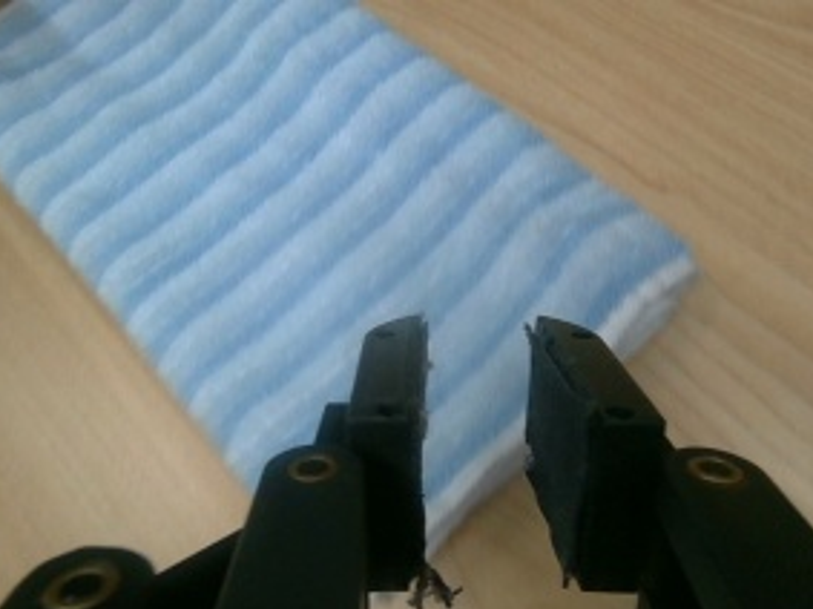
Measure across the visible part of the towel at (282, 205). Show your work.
True size ≈ 15.2 cm
Endpoints: (140, 350), (430, 55)
Size in the image = √((430 - 140)² + (350 - 55)²) = 414 px
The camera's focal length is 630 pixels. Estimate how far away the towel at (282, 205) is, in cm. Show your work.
Depth = focal length × true size / size in the image = 630 × 15.2 / 414 = 23.1 cm
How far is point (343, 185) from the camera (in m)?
0.23
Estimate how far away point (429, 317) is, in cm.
19.9
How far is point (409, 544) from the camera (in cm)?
8.0
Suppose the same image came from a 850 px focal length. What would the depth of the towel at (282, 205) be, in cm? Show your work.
Depth = focal length × true size / size in the image = 850 × 15.2 / 414 = 31.2 cm
